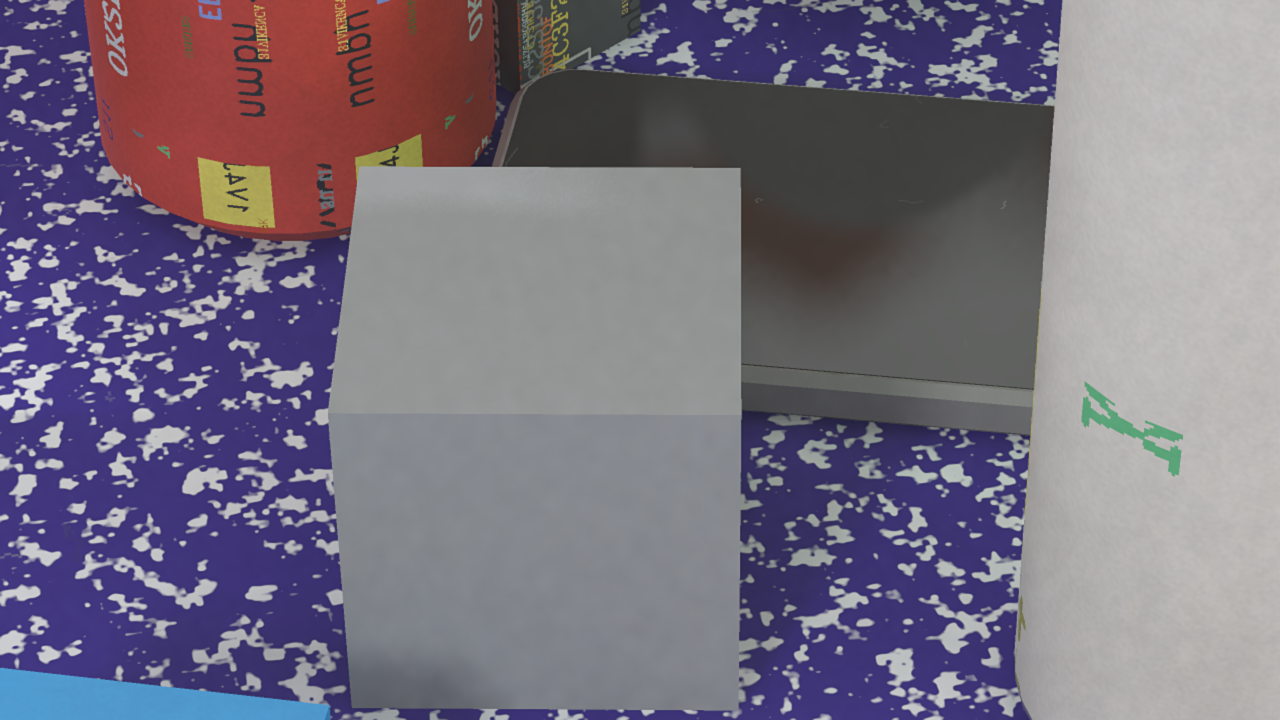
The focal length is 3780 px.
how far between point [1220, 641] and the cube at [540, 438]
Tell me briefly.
It comes to 85 millimetres.

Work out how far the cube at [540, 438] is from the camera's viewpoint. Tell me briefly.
It's 461 millimetres away.

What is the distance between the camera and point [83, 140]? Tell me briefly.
Estimated at 588 millimetres.

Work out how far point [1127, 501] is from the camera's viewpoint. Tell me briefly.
442 millimetres from the camera.

